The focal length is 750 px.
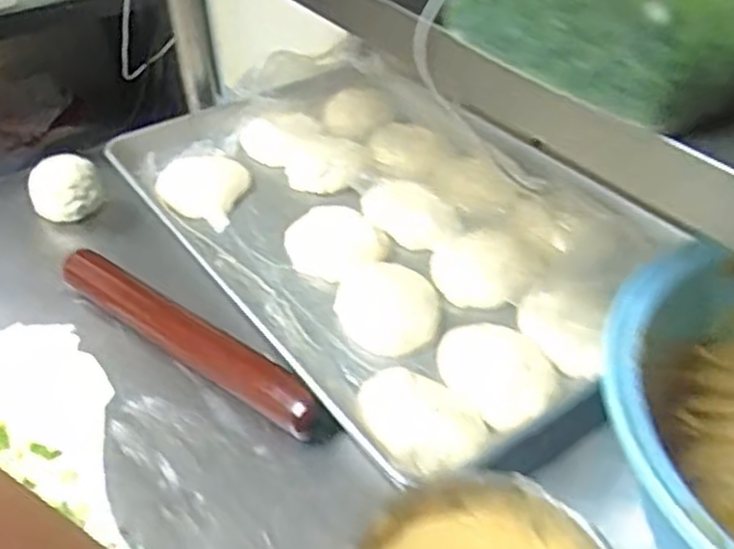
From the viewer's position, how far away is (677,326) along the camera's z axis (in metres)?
0.596

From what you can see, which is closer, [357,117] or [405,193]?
[405,193]

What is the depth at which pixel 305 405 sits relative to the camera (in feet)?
1.925

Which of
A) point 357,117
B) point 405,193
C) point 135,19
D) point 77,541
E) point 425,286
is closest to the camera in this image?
point 77,541

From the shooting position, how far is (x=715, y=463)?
565mm

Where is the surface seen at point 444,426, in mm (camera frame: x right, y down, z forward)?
(60, 118, 579)

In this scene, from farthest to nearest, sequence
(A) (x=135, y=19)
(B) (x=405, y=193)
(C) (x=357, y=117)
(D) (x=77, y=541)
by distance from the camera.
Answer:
(A) (x=135, y=19)
(C) (x=357, y=117)
(B) (x=405, y=193)
(D) (x=77, y=541)

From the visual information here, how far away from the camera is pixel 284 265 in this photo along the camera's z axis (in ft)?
2.530

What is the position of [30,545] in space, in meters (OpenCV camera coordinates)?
(-0.154, 0.124, 0.342)

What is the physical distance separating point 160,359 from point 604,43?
471 mm

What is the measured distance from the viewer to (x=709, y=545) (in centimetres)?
38.7

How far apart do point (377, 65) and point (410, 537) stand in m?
0.682

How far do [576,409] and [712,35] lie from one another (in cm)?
30.9

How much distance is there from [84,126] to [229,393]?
1.633 meters

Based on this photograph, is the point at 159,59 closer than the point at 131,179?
No

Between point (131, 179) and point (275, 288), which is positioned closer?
point (275, 288)

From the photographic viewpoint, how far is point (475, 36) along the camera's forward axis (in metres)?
0.454

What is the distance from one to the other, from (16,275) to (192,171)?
229 millimetres

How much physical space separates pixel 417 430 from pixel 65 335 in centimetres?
35.3

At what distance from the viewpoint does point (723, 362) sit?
60.1 cm

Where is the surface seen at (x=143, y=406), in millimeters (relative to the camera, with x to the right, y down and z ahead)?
(-188, 111, 631)

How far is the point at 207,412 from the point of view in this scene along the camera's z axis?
626 mm

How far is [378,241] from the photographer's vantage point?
0.791 metres
